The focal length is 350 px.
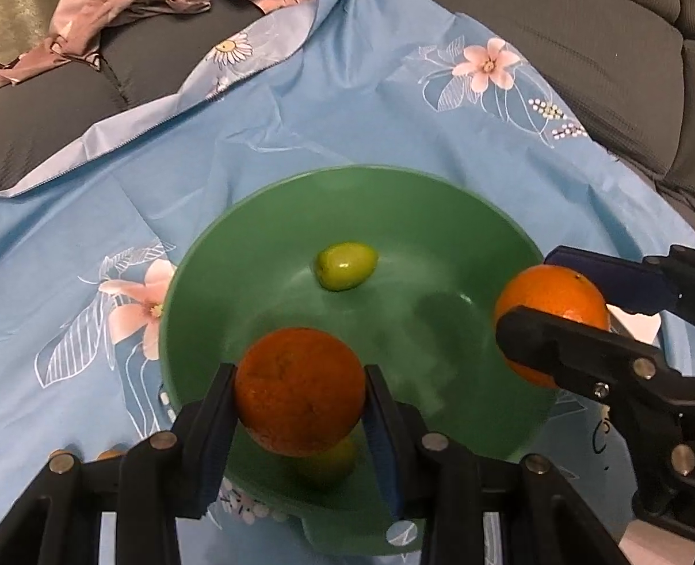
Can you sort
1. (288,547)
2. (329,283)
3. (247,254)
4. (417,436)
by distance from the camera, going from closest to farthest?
1. (417,436)
2. (288,547)
3. (247,254)
4. (329,283)

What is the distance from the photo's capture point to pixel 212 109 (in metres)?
0.436

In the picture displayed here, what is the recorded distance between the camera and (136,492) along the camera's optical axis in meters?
0.051

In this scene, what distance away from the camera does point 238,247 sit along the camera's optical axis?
0.214 m

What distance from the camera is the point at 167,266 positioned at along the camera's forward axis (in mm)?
264

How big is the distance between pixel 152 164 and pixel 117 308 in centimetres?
24.2

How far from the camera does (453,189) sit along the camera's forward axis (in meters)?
0.213

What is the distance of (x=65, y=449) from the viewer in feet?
0.566

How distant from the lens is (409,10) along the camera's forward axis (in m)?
0.479

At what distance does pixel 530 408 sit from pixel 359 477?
89mm

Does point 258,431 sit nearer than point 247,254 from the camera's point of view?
Yes

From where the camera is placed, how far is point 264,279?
0.239 m

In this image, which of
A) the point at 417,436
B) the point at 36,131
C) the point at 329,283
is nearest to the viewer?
the point at 417,436

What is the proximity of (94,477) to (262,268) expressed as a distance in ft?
0.613

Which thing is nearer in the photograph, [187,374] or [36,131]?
[187,374]

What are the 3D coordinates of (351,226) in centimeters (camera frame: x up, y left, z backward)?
(4.0, -0.3, -25.3)

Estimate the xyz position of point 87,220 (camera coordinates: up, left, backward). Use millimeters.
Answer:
(73, 296, -320)

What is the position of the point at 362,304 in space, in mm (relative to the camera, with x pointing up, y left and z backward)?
(-16, -11, -251)

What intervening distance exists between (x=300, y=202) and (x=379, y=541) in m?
0.201

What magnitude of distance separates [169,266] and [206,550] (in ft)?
0.715

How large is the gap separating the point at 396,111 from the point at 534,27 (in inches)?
13.27

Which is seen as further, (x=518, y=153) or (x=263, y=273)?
(x=518, y=153)

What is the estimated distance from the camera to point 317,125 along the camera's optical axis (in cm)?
42.1
